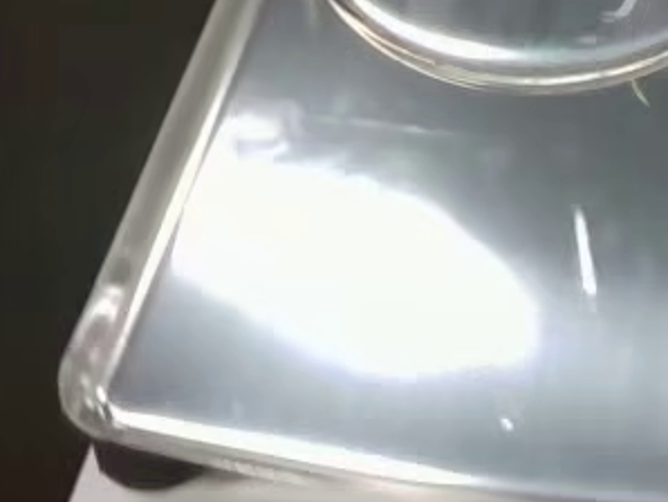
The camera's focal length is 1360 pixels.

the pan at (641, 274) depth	25.3 centimeters
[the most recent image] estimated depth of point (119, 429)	24.4 centimeters
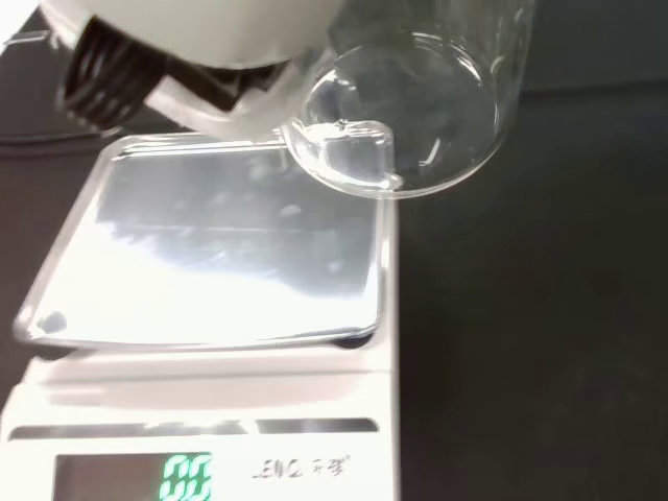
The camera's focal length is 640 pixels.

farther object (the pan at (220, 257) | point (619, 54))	Point (619, 54)
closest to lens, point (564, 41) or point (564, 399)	Point (564, 399)
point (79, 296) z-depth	33.5 centimeters
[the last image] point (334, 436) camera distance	27.9 centimeters
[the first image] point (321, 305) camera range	26.0 centimeters
